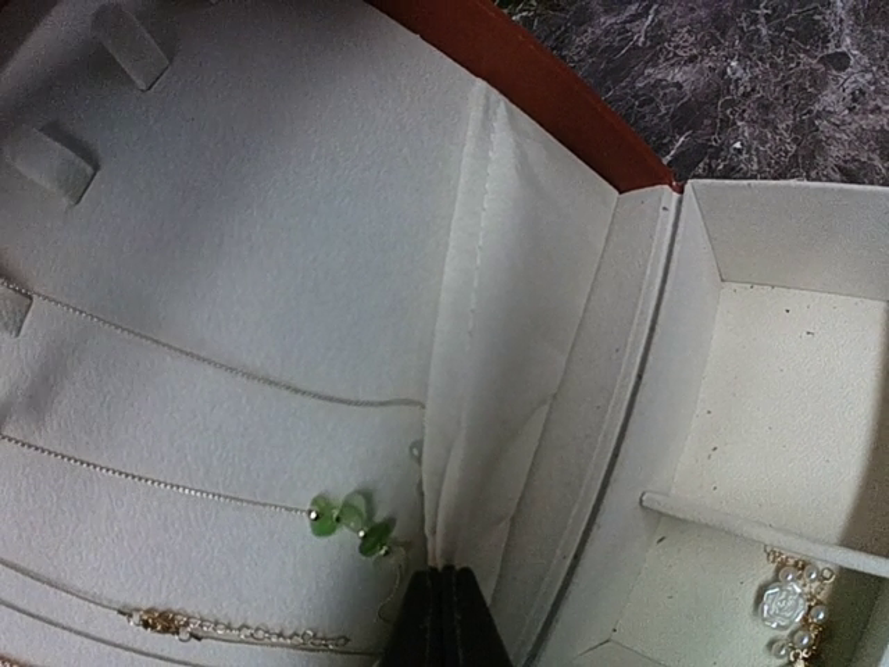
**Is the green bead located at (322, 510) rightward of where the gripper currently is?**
nope

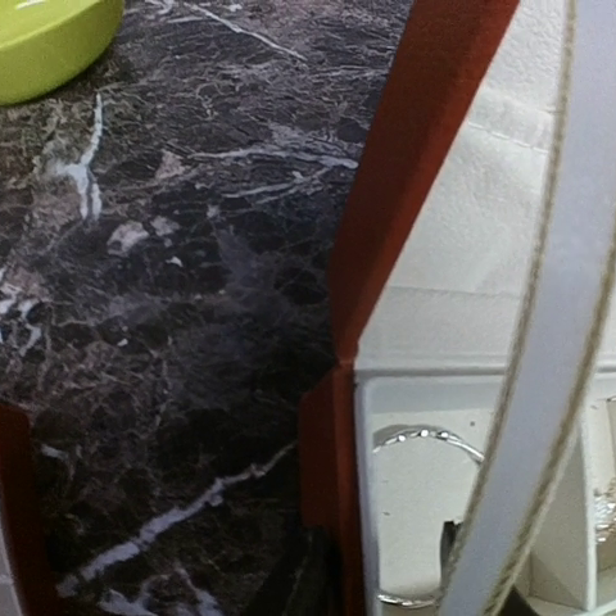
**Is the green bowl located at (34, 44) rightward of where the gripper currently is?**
nope

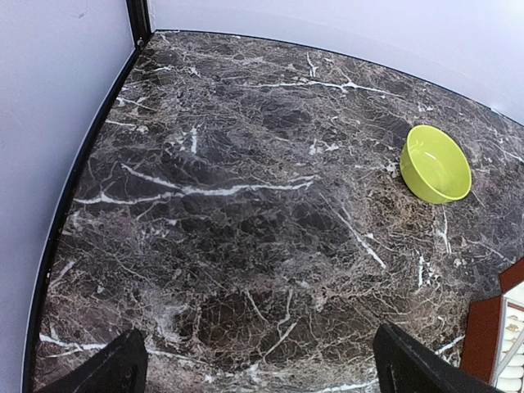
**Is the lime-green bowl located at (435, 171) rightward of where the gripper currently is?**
yep

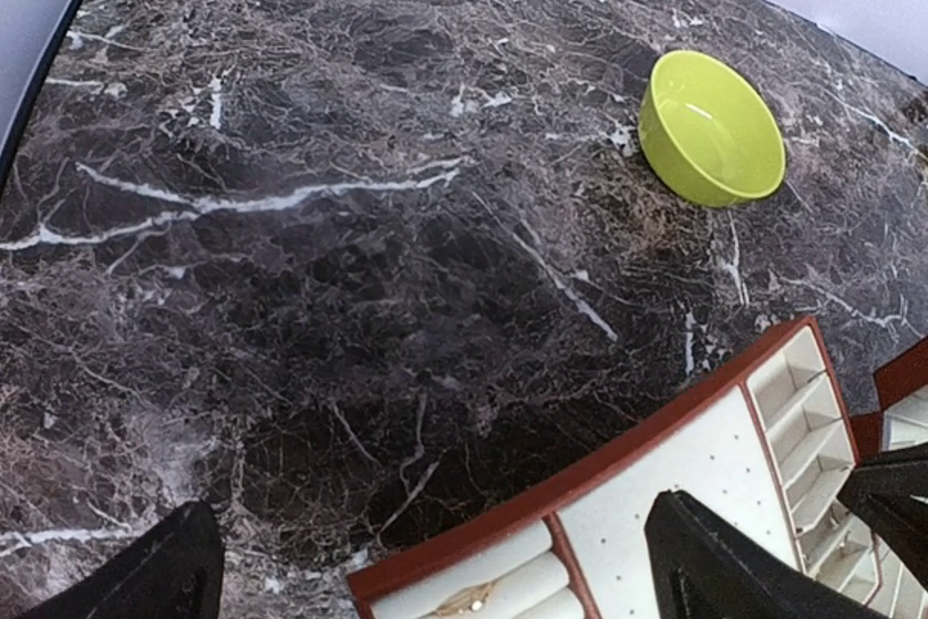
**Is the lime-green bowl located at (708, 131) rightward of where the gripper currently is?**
yep

